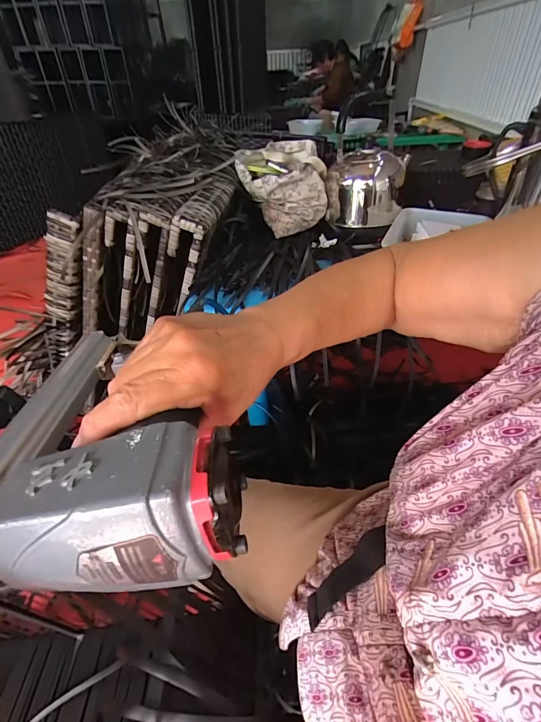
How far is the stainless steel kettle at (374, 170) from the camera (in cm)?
95.4
